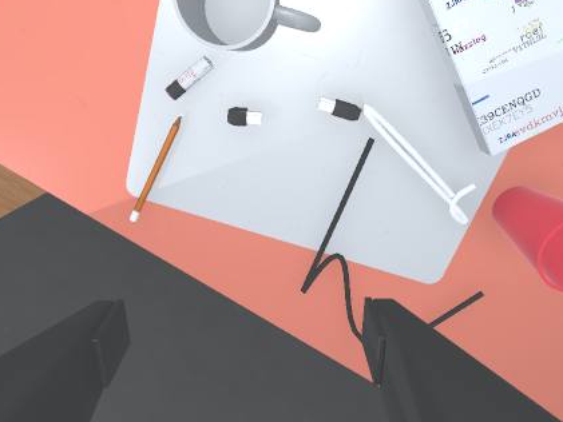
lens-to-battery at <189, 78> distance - 372 millimeters.
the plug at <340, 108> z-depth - 379 millimeters.
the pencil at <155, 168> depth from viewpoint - 414 millimeters.
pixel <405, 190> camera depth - 421 millimeters.
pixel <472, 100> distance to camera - 360 millimeters.
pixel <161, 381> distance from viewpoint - 649 millimeters.
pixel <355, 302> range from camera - 474 millimeters.
